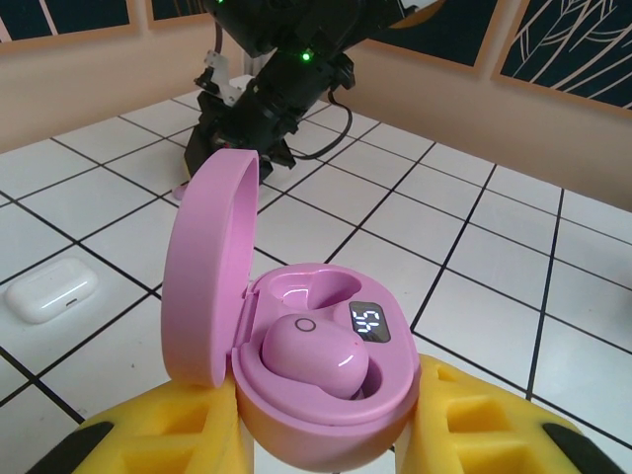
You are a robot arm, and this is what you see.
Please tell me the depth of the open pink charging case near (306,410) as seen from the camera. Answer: Approx. 6.7 cm
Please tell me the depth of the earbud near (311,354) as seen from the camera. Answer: Approx. 7.3 cm
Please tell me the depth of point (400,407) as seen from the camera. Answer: Approx. 7.1 cm
